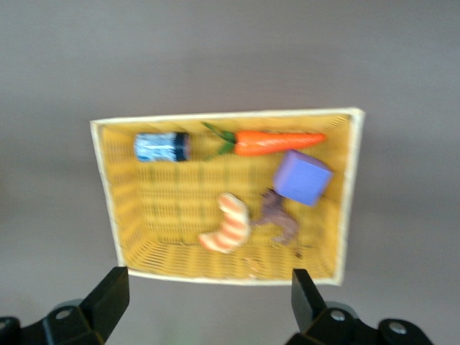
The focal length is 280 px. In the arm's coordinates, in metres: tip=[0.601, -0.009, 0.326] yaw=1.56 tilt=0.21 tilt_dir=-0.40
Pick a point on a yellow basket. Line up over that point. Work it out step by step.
Yellow basket: at (162, 203)
Spot straight below the gripper: (237, 156)
Offset right in the picture ≈ -0.140 m
Offset up in the picture ≈ -0.099 m
Picture right, in the arm's axes = (cos(yaw), sin(yaw)) = (cos(1.56), sin(1.56)) = (0.011, 1.000)
Picture up, in the arm's axes = (-sin(yaw), cos(yaw)) = (-1.000, 0.011)
Move = offset right * picture right + offset up * picture up = -0.140 * (0.011, 1.000) + (-0.099) * (-1.000, 0.011) = (0.097, -0.141) m
Goal = tip + move = (0.601, -0.009) + (0.097, -0.141) = (0.698, -0.150) m
Length of the move = sqrt(0.097^2 + (-0.141)^2) = 0.171 m
Lined up before moving (within 0.02 m)? 0.171 >= 0.02, so no
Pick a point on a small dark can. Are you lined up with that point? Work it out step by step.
Small dark can: at (152, 146)
Spot straight below the gripper: (237, 156)
Offset right in the picture ≈ -0.129 m
Offset up in the picture ≈ 0.017 m
Picture right, in the arm's axes = (cos(yaw), sin(yaw)) = (cos(1.56), sin(1.56)) = (0.011, 1.000)
Picture up, in the arm's axes = (-sin(yaw), cos(yaw)) = (-1.000, 0.011)
Move = offset right * picture right + offset up * picture up = -0.129 * (0.011, 1.000) + 0.017 * (-1.000, 0.011) = (-0.018, -0.129) m
Goal = tip + move = (0.601, -0.009) + (-0.018, -0.129) = (0.583, -0.138) m
Length of the move = sqrt((-0.018)^2 + (-0.129)^2) = 0.130 m
Lined up (within 0.02 m)? 0.130 >= 0.02, so no
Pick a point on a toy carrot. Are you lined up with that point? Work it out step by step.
Toy carrot: at (243, 143)
Spot straight below the gripper: (237, 156)
Offset right in the picture ≈ 0.010 m
Offset up in the picture ≈ 0.022 m
Picture right, in the arm's axes = (cos(yaw), sin(yaw)) = (cos(1.56), sin(1.56)) = (0.011, 1.000)
Picture up, in the arm's axes = (-sin(yaw), cos(yaw)) = (-1.000, 0.011)
Move = offset right * picture right + offset up * picture up = 0.010 * (0.011, 1.000) + 0.022 * (-1.000, 0.011) = (-0.022, 0.010) m
Goal = tip + move = (0.601, -0.009) + (-0.022, 0.010) = (0.579, 0.001) m
Length of the move = sqrt((-0.022)^2 + 0.010^2) = 0.024 m
Lined up (within 0.02 m)? 0.024 >= 0.02, so no
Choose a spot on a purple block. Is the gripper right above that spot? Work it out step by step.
Purple block: at (302, 176)
Spot straight below the gripper: (237, 156)
Offset right in the picture ≈ 0.099 m
Offset up in the picture ≈ -0.024 m
Picture right, in the arm's axes = (cos(yaw), sin(yaw)) = (cos(1.56), sin(1.56)) = (0.011, 1.000)
Picture up, in the arm's axes = (-sin(yaw), cos(yaw)) = (-1.000, 0.011)
Move = offset right * picture right + offset up * picture up = 0.099 * (0.011, 1.000) + (-0.024) * (-1.000, 0.011) = (0.025, 0.099) m
Goal = tip + move = (0.601, -0.009) + (0.025, 0.099) = (0.626, 0.090) m
Length of the move = sqrt(0.025^2 + 0.099^2) = 0.102 m
Lined up (within 0.02 m)? 0.102 >= 0.02, so no
